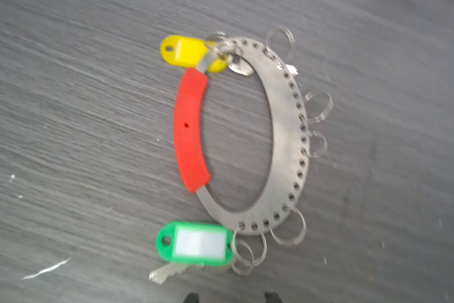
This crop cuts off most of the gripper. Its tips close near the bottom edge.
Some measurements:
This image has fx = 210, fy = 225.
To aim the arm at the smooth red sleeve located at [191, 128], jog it 3 centimeters to the left and 5 centimeters up.
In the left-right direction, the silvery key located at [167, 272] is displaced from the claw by 4 centimeters to the left.
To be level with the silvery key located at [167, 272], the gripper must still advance 3 centimeters.
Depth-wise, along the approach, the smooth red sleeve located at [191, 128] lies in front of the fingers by 8 centimeters.
